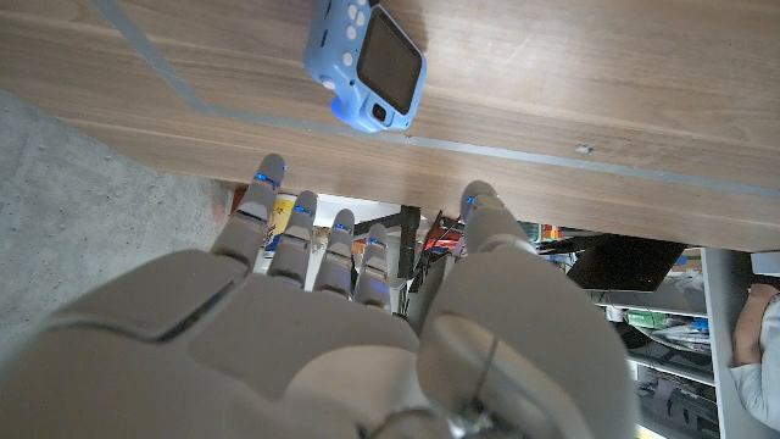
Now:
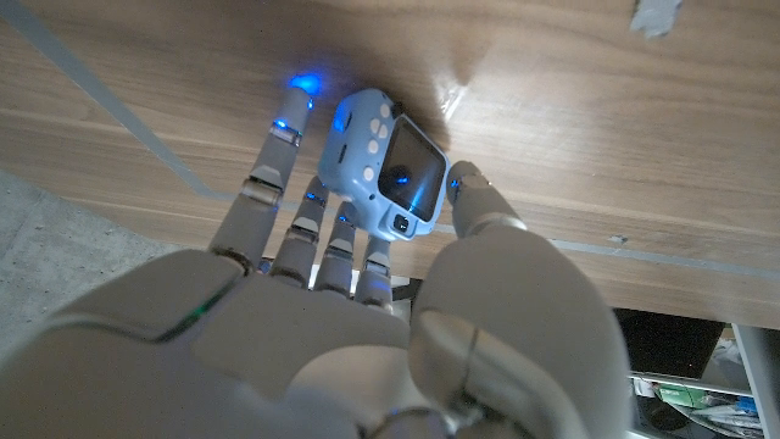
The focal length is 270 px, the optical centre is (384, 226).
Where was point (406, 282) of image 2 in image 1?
[397, 209]
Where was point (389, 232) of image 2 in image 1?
[369, 120]
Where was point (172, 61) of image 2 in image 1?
out of view
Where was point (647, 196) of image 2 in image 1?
[606, 98]
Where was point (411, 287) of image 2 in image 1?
[403, 215]
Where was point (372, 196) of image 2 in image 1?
[352, 82]
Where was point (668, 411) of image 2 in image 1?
[632, 333]
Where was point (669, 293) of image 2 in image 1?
[635, 211]
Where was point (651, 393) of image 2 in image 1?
[620, 318]
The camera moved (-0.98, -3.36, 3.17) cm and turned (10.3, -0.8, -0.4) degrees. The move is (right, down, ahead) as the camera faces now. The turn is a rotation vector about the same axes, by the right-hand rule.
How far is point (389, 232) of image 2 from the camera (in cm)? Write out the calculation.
Match in image 1: (369, 120)
Lens distortion: small, but non-square pixels can throw off triangulation
Estimated depth: about 14.6 cm
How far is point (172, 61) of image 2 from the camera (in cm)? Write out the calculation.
Match in image 1: out of view, so can't triangulate
Estimated depth: about 14.1 cm
